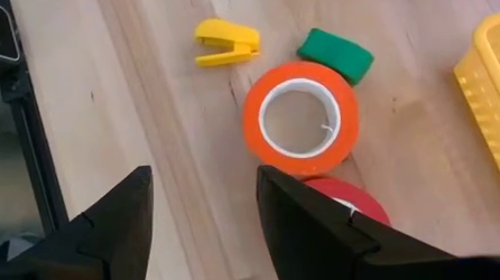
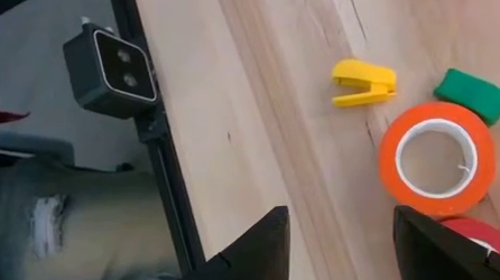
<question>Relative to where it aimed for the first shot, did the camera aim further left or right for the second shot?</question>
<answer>left</answer>
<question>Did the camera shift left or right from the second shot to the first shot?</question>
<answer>right</answer>
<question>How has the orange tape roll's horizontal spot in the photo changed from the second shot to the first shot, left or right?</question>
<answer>left</answer>
